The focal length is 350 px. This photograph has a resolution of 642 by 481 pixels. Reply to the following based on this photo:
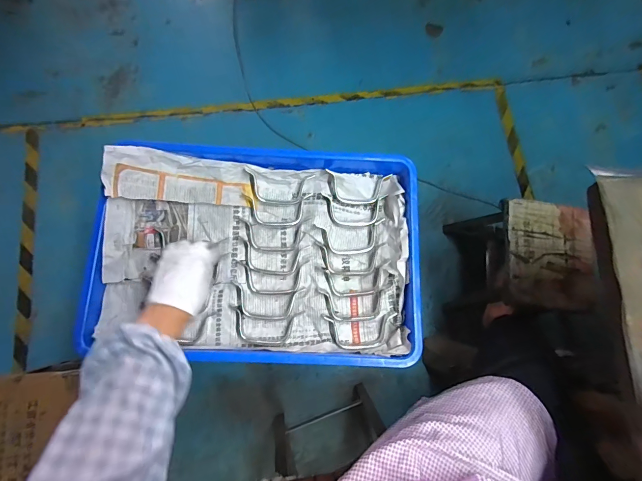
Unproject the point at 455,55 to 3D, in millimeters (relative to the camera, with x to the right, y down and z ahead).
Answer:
(573, -788, 1496)

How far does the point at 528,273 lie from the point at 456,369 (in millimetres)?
321

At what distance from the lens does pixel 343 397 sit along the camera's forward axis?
44.42 inches

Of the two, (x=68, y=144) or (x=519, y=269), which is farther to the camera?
(x=68, y=144)

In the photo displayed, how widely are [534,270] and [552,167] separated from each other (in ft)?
2.496

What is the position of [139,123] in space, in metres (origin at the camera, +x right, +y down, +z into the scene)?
(-0.700, -0.452, 1.354)

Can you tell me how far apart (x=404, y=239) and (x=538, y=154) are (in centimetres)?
123.7

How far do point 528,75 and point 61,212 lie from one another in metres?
1.932

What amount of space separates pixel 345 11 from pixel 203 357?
5.153ft

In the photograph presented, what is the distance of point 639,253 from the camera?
481 mm

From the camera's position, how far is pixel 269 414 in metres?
1.116

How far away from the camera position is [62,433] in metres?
0.336

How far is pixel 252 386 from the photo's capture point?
43.49 inches

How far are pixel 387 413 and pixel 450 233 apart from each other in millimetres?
654

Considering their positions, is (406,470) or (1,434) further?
(1,434)

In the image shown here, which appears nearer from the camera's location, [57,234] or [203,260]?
[203,260]

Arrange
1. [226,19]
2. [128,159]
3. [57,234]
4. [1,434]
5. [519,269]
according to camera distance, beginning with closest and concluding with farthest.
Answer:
[128,159], [1,434], [519,269], [57,234], [226,19]

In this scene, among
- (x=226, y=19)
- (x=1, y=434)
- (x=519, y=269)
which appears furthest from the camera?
(x=226, y=19)

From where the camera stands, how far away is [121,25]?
1503 millimetres

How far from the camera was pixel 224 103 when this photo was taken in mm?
1398

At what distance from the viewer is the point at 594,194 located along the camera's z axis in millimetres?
512

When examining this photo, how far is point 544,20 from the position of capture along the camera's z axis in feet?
5.078

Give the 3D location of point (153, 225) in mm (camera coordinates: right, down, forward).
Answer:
(-282, -25, 591)
